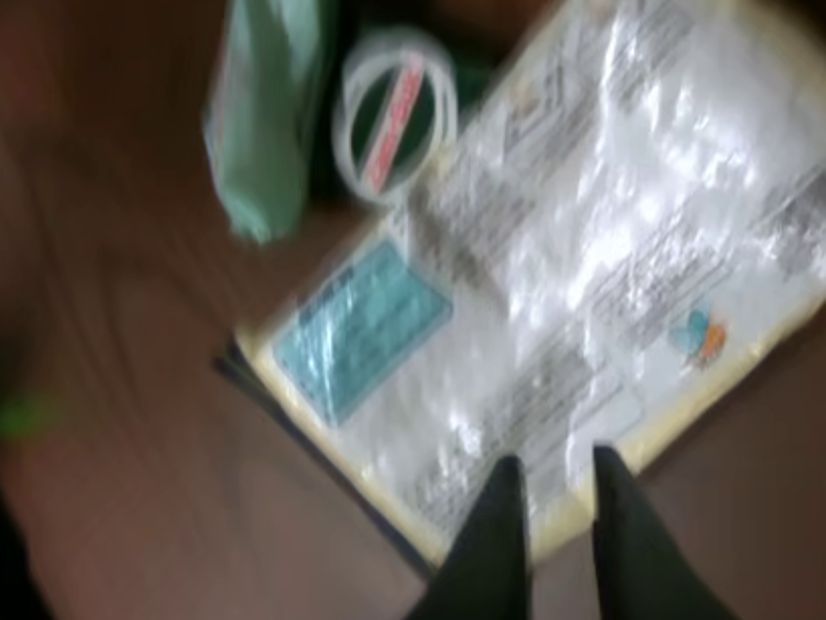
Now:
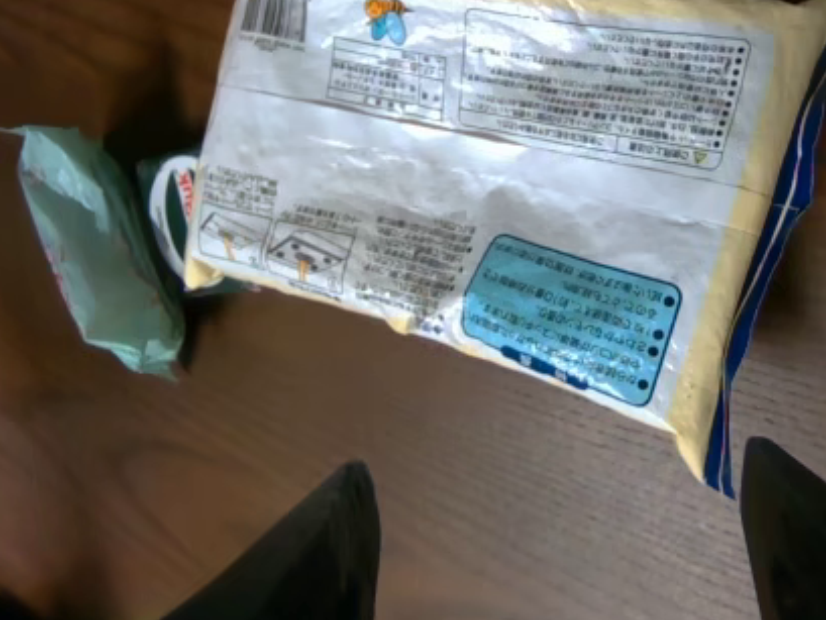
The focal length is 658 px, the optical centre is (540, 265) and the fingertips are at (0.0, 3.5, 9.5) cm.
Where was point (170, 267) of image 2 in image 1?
[333, 155]
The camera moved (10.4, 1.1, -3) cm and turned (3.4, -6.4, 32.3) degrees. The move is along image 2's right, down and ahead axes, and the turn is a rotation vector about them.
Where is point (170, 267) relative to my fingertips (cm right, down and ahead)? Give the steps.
In image 1: (333, 155)
Lens distortion: small
With the camera's turn undone = (333, 155) rotated by (-3.4, 6.4, -32.3) degrees = (393, 299)
Parallax in x = 393 - 170 = 223 px
Pixels from centre = 393 - 540 = -147 px
Depth = (focal length * move right - pixels from centre * move ahead) / parallax = (658 * 10.4 - (-147) * (-3)) / 223 = (6843.2 - 441) / 223 = 6402.2 / 223 = 28.7 cm
Right of the camera ~ -16.3 cm
Down from the camera ~ 0.1 cm
From the fingertips = (right, down, depth) - fingertips = (-16.3, 0.1, 28.7) - (0.0, 3.5, 9.5) = (-16.3, -3.4, 19.2) cm
Is that point where the fingertips would close? no
